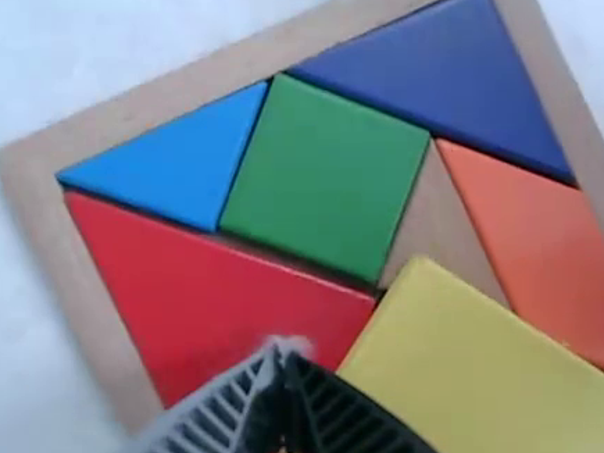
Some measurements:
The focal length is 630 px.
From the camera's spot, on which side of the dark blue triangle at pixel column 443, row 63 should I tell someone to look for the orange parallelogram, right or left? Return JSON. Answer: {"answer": "right"}
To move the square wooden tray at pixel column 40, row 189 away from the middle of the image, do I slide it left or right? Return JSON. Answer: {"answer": "left"}
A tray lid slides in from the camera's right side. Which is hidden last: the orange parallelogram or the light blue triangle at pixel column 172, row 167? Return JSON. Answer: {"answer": "the light blue triangle"}
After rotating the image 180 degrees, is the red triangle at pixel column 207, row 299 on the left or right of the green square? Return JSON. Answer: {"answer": "right"}
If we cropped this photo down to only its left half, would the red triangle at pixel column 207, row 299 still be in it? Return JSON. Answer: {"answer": "yes"}
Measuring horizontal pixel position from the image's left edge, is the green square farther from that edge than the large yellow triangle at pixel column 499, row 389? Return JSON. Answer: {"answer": "no"}
